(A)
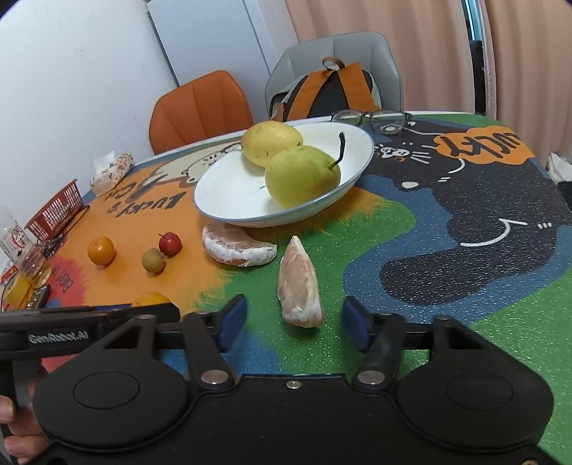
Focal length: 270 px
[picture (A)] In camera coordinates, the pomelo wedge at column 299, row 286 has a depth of 15.4cm.
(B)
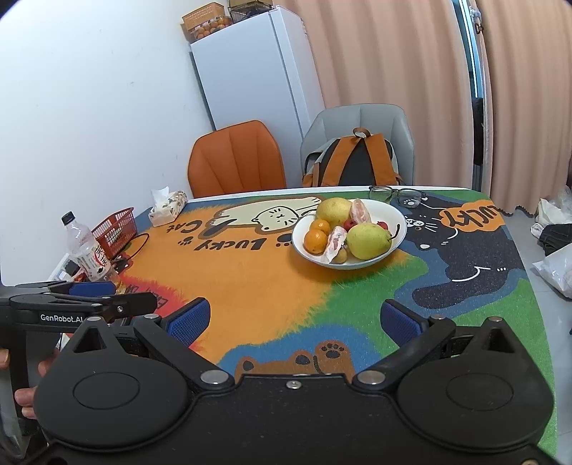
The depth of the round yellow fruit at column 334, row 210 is 49.2cm.
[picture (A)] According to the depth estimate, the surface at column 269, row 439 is 3.9cm from the camera.
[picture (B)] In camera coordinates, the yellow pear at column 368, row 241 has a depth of 39.3cm.
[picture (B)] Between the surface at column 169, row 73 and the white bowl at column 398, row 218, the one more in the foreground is the white bowl at column 398, row 218.
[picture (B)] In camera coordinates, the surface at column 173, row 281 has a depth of 51.9cm.
